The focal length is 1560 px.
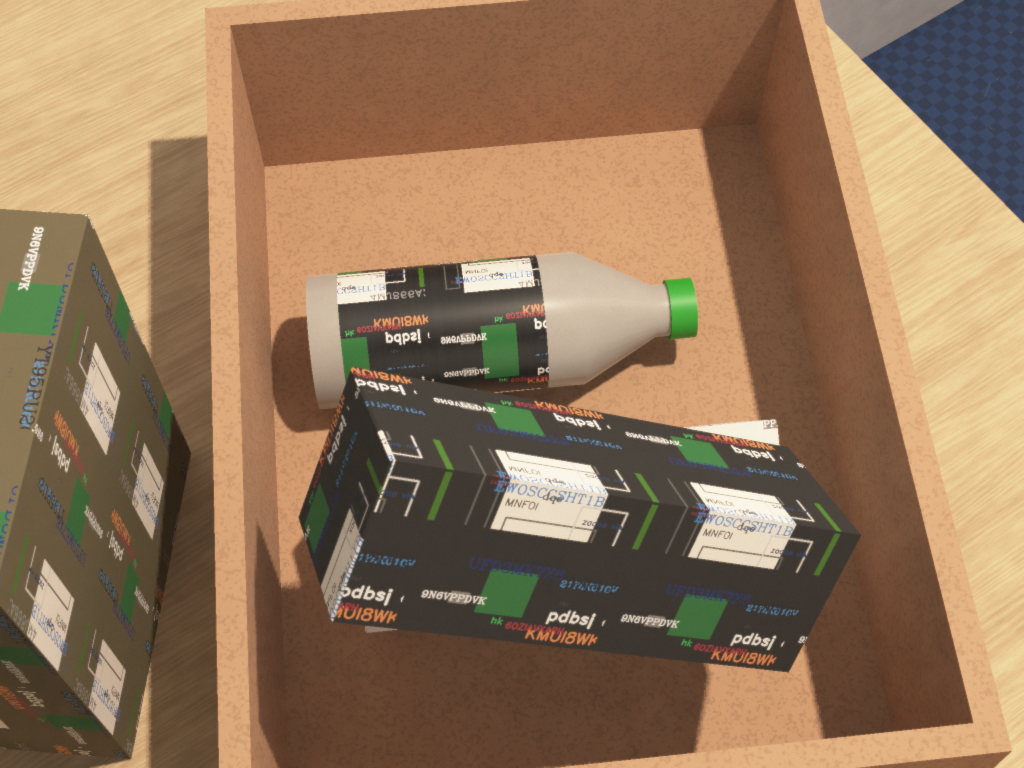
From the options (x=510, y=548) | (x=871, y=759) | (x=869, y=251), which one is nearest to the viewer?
(x=510, y=548)

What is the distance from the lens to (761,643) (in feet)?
2.020

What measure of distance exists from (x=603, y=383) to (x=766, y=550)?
223 millimetres

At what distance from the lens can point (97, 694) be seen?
0.652m

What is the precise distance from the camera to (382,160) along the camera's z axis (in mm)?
865

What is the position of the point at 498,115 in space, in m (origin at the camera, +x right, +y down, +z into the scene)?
(-0.007, -0.145, 0.845)

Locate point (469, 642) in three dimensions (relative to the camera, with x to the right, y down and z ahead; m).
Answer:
(-0.020, 0.122, 0.736)

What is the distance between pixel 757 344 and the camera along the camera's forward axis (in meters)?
0.810

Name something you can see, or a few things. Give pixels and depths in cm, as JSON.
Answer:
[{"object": "box", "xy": [566, 527], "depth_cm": 55.7}]

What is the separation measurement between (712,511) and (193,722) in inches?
11.31

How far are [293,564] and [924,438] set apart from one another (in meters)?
0.302

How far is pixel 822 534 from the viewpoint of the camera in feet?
1.955

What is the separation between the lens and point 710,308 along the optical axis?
32.30 inches

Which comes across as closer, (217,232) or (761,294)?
(217,232)

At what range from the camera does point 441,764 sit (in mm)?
709

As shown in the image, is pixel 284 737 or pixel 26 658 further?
pixel 284 737

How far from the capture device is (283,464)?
779mm

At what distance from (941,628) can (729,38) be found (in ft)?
1.104
